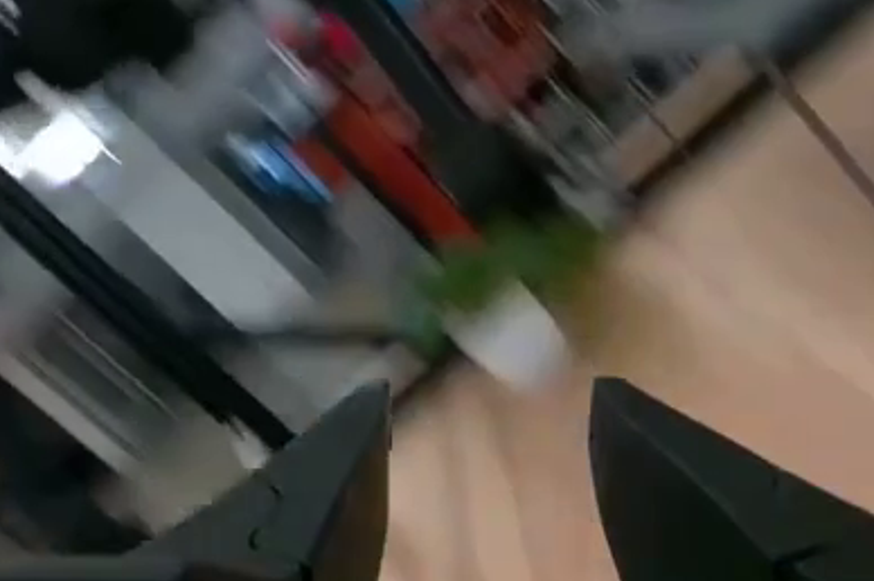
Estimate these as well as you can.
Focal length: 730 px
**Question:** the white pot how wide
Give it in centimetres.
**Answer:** 6.3 cm

